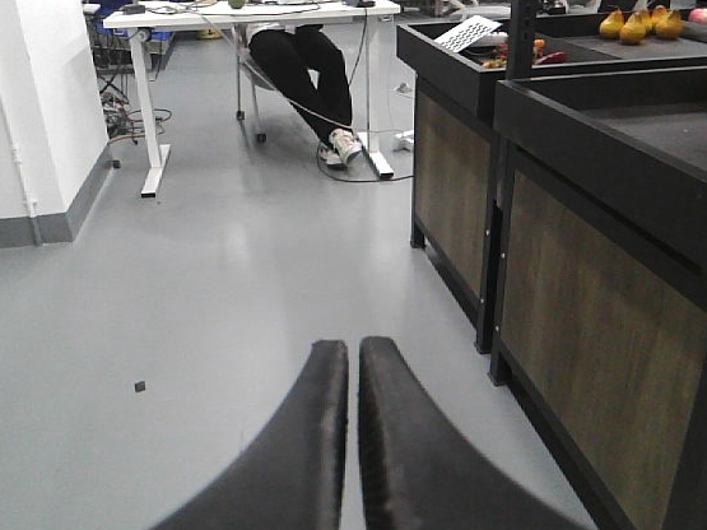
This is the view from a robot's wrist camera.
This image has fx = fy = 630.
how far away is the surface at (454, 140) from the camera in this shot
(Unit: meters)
around 1.71 meters
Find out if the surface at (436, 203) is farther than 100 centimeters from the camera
yep
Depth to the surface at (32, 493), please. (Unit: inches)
around 52 inches
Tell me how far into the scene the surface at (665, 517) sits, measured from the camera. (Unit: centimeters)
around 96 centimeters
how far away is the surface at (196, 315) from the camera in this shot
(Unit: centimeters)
around 189 centimeters
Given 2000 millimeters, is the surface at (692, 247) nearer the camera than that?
yep
